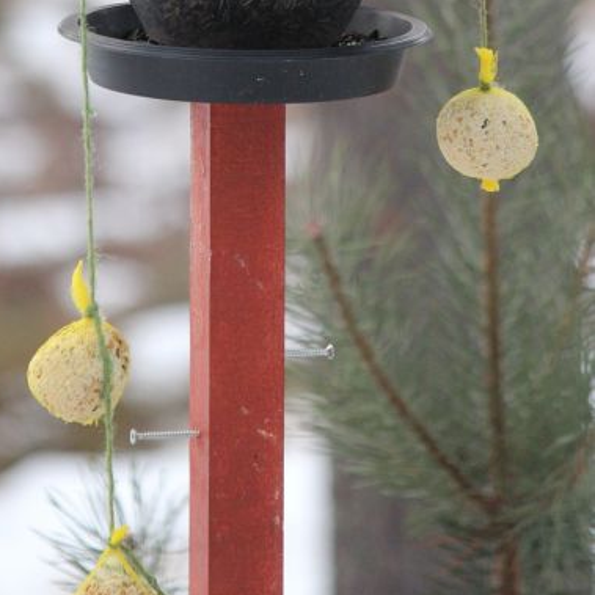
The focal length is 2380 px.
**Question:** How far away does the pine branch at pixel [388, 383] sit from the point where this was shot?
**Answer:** I'd say 173.2cm.

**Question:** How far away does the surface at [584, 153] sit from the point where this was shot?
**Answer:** I'd say 180.9cm.

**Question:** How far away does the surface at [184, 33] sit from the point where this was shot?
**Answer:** I'd say 155.2cm.

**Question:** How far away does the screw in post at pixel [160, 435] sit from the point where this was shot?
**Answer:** I'd say 154.3cm.

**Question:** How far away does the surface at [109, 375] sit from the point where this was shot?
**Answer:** I'd say 146.4cm.

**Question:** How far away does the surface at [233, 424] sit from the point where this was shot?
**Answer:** I'd say 155.5cm.

